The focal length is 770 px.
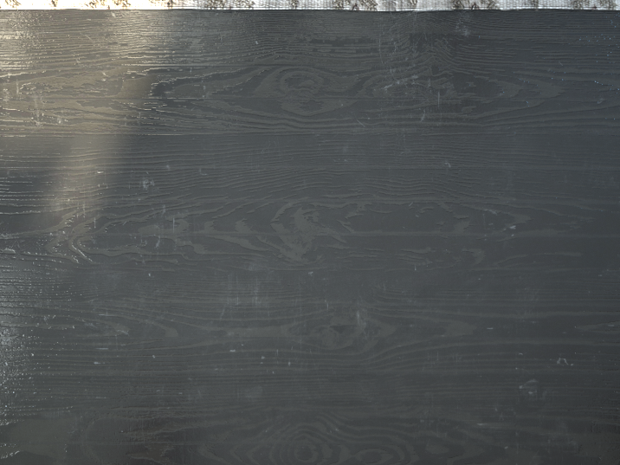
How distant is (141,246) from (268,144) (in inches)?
14.3

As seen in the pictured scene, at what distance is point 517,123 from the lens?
1.73 meters

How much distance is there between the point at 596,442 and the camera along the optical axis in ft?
5.71

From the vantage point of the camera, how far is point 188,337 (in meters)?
1.70

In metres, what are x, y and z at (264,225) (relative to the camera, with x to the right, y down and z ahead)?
(-0.10, -0.02, 1.71)

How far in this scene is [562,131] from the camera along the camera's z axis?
1.74 metres

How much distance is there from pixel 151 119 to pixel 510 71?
31.8 inches

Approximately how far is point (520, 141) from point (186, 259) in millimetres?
791

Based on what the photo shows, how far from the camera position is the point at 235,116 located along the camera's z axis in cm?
171

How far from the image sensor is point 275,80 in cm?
171

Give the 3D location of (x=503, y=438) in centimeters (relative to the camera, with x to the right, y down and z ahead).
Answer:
(43, 46, 173)

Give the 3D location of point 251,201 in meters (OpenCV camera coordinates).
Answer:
(-0.13, -0.07, 1.71)

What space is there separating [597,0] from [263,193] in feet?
2.81

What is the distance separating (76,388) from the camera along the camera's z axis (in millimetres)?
1694

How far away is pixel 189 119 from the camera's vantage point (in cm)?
170

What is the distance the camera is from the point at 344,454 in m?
1.72

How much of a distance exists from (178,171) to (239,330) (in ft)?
1.25

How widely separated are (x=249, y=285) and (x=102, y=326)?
1.12 ft
